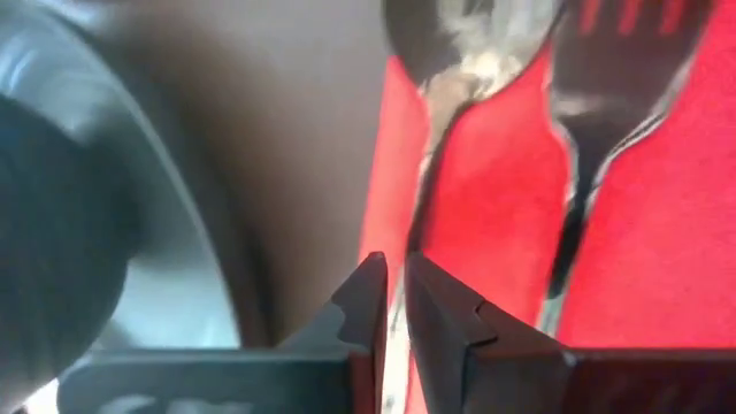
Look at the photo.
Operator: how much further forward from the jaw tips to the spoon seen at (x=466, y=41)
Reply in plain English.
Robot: Close to 1.2 cm.
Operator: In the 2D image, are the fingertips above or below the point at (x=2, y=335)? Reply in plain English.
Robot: In the 2D image, the fingertips are above the point at (x=2, y=335).
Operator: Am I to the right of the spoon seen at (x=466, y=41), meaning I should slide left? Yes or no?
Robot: No
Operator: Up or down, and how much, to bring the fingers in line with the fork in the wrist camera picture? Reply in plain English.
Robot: A correction of 6.2 cm up.
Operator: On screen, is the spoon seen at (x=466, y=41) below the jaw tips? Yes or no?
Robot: No.
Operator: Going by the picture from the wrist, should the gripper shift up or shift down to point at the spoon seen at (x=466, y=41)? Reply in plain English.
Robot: Direction: up.
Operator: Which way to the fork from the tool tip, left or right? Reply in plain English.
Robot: Going by the photo, right.
